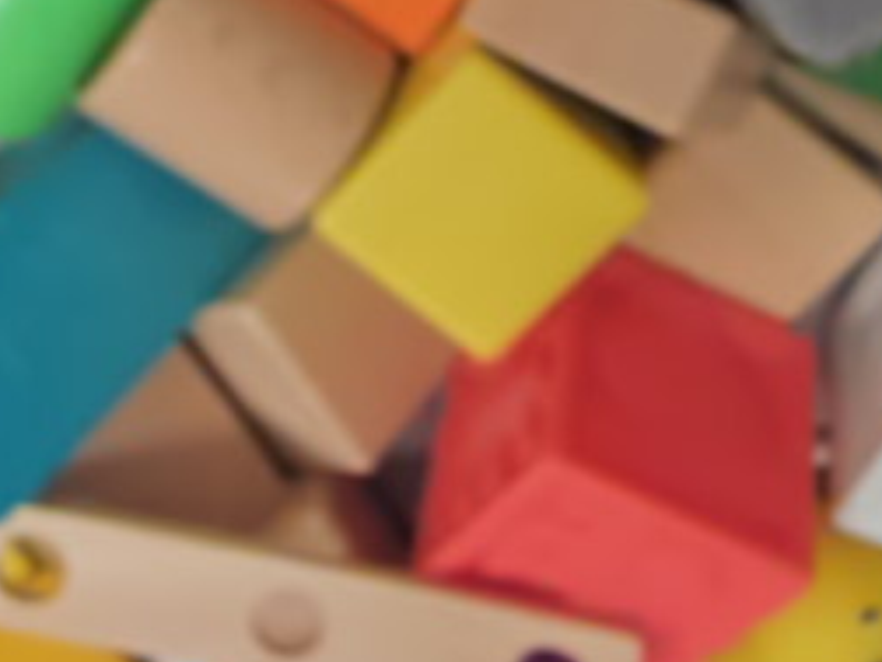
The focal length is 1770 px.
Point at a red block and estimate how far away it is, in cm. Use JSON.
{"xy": [624, 467], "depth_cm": 30.9}
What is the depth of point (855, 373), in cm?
34.4
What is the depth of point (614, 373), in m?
0.322
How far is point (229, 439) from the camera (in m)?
0.360
